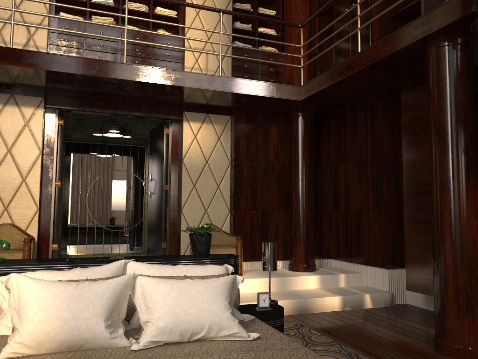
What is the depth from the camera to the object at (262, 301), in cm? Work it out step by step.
Opposite edges: (263, 292), (263, 310)
Real size across the line of sight ~ 11.0 cm
Apparent size = 310 - 292 = 18 px
Focal length ~ 410 px
Depth = focal length * real size / apparent size = 410 * 11.0 / 18 = 250.6 cm
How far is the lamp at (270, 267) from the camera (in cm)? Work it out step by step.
Opposite edges: (269, 241), (270, 305)
Real size across the line of sight ~ 40.3 cm
Apparent size = sqrt((270 - 269)**2 + (305 - 241)**2) = 64 px
Depth = focal length * real size / apparent size = 410 * 40.3 / 64 = 258.2 cm
